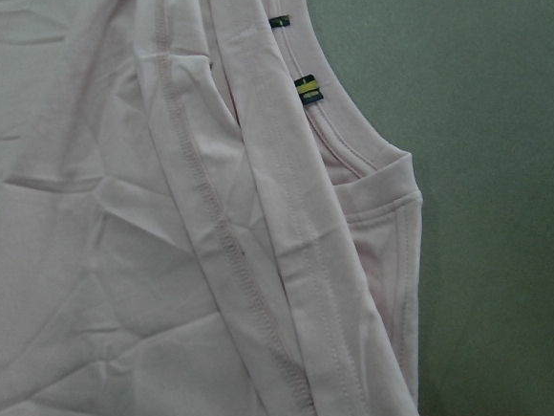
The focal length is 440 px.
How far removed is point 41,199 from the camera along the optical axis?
0.771 ft

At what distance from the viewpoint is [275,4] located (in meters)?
0.259

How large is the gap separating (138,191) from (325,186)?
3.76 inches

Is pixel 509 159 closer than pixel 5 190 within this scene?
Yes

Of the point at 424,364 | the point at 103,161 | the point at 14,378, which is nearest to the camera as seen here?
the point at 424,364

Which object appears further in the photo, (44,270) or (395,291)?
(44,270)

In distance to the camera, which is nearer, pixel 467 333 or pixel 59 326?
pixel 467 333

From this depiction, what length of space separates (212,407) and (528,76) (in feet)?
0.716

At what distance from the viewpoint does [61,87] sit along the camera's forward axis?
0.253m

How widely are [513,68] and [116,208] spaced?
0.215 meters

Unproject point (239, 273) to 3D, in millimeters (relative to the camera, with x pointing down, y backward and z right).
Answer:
(30, -205, -17)

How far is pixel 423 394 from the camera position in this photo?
0.178 m

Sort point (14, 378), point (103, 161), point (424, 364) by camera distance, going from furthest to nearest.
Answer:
1. point (103, 161)
2. point (14, 378)
3. point (424, 364)

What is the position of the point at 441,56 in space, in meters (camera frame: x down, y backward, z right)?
(-0.080, -0.232, 0.087)

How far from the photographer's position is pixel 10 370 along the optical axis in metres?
0.204

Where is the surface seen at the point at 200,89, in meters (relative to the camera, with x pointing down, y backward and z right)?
(-0.063, -0.237, -0.041)

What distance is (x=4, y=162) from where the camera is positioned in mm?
250

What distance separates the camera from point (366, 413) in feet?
0.579

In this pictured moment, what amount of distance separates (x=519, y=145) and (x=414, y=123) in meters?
0.050

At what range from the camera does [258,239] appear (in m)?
0.209

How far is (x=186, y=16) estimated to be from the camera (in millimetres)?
258

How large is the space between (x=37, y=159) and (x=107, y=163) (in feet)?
0.130

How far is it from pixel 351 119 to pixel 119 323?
15.0 centimetres
